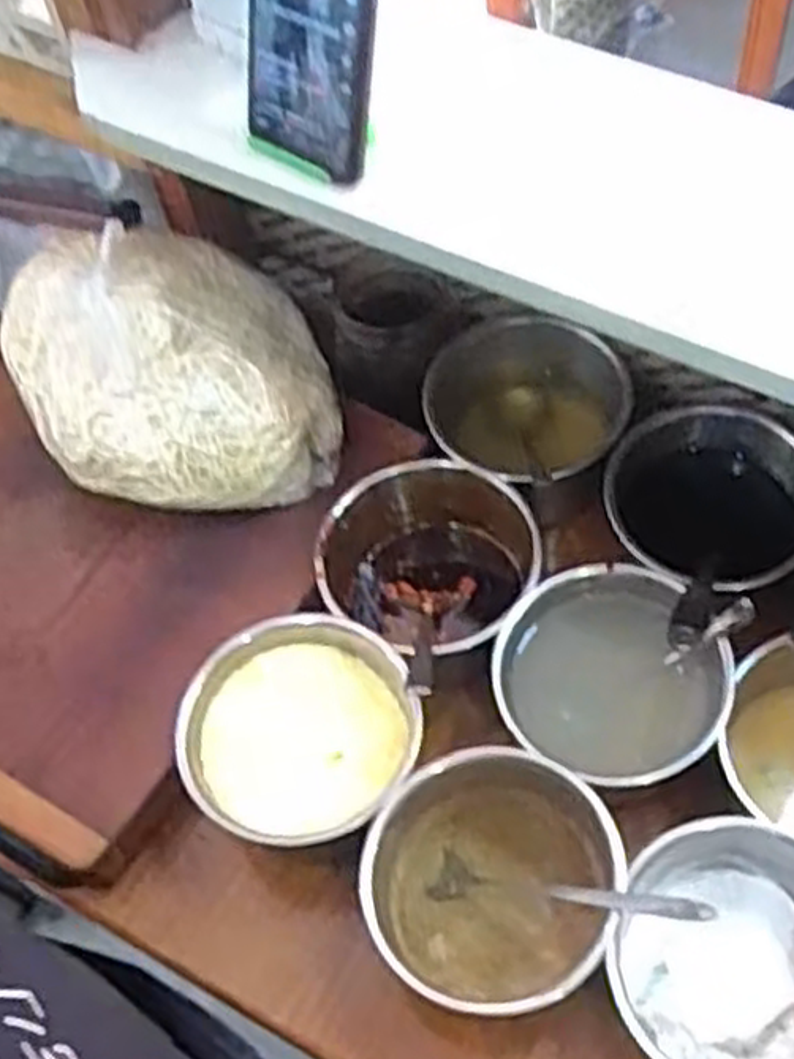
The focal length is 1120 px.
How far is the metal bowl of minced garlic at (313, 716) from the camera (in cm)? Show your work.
Opposite edges: (174, 730), (423, 730)
Actual size ≈ 14.7 cm
Size in the image = 423 - 174 = 249 px
Depth = focal length · actual size / size in the image = 1120 · 14.7 / 249 = 66.1 cm
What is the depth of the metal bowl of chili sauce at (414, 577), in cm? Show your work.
Opposite edges: (493, 478), (365, 627)
Actual size ≈ 12.7 cm
Size in the image = √((493 - 365)² + (627 - 478)²) = 196 px
Depth = focal length · actual size / size in the image = 1120 · 12.7 / 196 = 72.6 cm
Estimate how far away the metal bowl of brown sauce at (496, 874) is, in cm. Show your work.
Opposite edges: (492, 745), (492, 1019)
Actual size ≈ 15.1 cm
Size in the image = 1019 - 745 = 274 px
Depth = focal length · actual size / size in the image = 1120 · 15.1 / 274 = 61.7 cm
